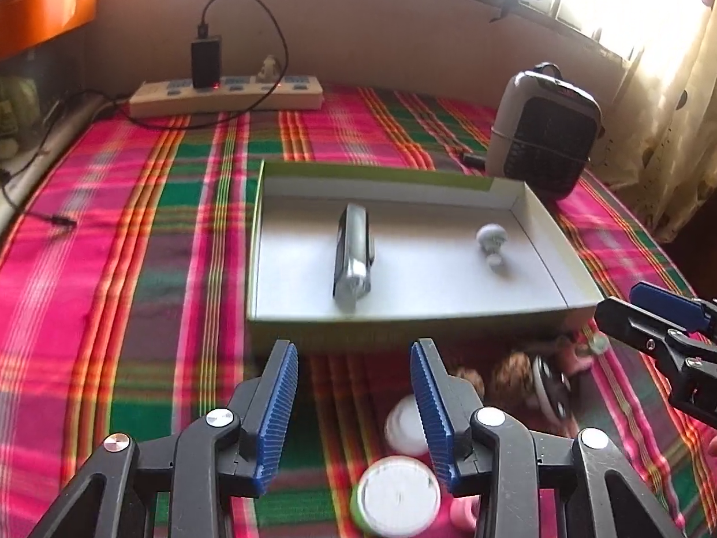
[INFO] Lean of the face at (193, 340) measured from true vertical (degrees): 90
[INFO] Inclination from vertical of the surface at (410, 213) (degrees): 87
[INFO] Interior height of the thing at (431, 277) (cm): 3.4
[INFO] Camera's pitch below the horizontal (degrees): 46
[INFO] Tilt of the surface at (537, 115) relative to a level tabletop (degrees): 84
